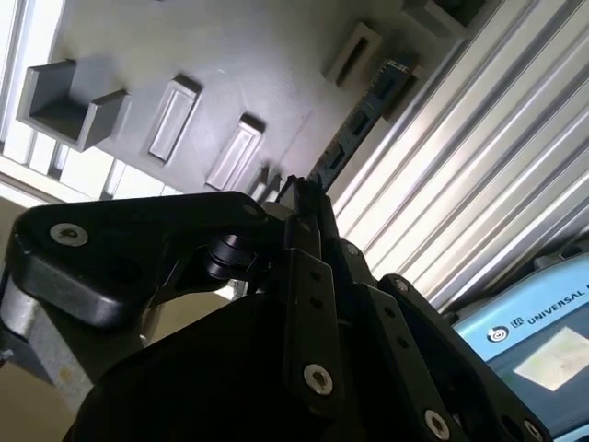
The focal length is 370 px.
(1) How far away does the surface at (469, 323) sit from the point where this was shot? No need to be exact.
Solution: 29 centimeters.
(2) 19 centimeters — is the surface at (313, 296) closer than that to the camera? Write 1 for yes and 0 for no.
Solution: 1
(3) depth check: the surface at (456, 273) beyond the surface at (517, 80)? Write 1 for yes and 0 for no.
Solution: 1
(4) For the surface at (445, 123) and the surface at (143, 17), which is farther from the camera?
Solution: The surface at (445, 123).
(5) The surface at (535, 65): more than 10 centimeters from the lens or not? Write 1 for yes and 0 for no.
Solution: 1
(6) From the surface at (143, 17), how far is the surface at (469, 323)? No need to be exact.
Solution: 32 centimeters.
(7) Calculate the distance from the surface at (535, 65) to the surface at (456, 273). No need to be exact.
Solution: 17 centimeters.
